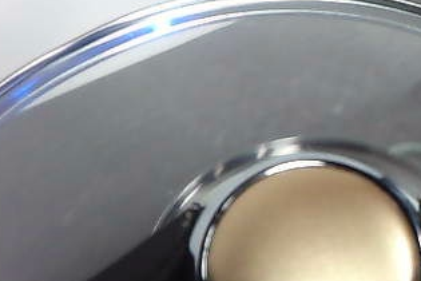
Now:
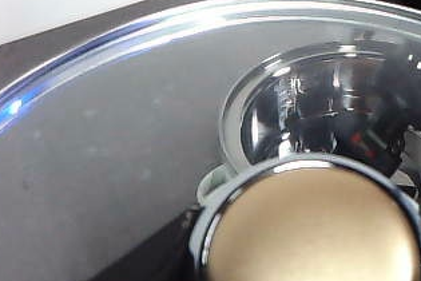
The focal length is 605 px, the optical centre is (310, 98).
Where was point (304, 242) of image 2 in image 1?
moved
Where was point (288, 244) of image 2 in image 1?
moved
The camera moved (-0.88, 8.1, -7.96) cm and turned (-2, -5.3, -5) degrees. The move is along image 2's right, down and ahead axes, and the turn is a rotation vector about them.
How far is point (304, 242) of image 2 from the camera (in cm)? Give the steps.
Same point in image 1: it moved, so can't triangulate
Estimated depth ≈ 10.0 cm
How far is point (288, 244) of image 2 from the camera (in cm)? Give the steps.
Same point in image 1: it moved, so can't triangulate
Estimated depth ≈ 10.0 cm
